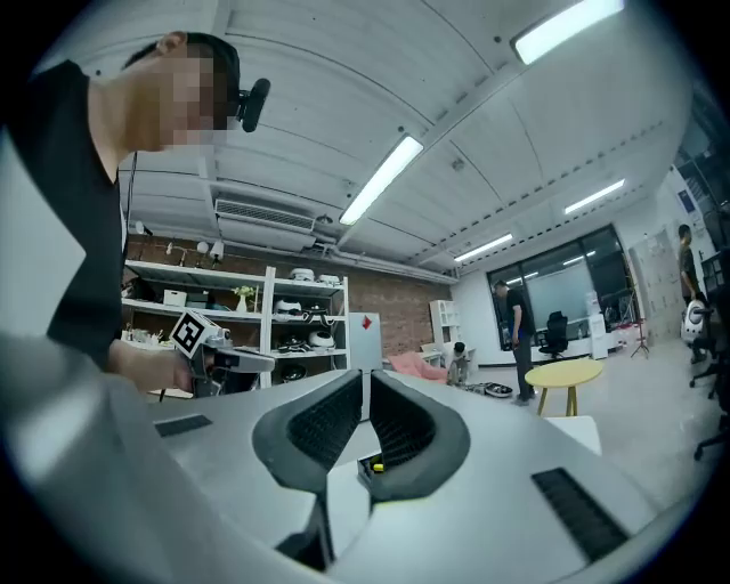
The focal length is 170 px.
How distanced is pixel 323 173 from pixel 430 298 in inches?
154.40

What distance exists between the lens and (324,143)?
4.616 ft

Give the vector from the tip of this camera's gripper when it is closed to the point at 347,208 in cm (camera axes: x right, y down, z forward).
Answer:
(-20.2, -94.5, 174.1)

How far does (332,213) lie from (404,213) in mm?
1116

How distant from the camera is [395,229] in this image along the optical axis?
117.69 inches

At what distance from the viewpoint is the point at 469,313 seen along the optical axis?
468.7cm

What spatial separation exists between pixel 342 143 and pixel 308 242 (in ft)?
4.96

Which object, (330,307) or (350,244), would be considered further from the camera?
(350,244)

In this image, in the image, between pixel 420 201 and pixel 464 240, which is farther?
pixel 464 240

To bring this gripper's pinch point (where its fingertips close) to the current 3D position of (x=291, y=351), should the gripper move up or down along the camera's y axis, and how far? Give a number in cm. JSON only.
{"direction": "down", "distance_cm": 69.9}

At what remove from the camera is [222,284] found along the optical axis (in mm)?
1952

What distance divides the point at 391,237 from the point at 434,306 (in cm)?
215.2

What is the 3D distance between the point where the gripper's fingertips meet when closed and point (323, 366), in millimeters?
2787

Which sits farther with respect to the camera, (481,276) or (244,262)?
(481,276)

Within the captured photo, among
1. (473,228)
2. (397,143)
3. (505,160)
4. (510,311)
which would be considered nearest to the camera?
(397,143)

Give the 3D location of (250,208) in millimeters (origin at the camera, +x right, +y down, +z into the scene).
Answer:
(-1461, -999, 1840)

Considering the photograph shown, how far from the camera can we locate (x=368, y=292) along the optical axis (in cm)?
353.0

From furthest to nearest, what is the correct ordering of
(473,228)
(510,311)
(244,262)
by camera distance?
(473,228) > (244,262) > (510,311)

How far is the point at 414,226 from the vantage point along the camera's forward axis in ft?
9.55

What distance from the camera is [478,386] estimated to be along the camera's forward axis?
8.040 ft

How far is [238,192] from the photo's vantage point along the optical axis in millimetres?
1788

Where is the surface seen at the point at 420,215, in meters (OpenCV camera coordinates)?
(0.882, -1.166, 2.610)

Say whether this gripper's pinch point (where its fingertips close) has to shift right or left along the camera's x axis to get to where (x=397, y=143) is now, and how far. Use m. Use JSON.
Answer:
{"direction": "right", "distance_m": 0.261}

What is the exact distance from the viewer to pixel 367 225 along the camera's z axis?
9.264 feet

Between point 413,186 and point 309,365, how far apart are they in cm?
294.0

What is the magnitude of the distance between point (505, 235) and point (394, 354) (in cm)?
309.6

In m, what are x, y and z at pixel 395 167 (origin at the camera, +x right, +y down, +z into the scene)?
(0.260, -1.060, 1.337)
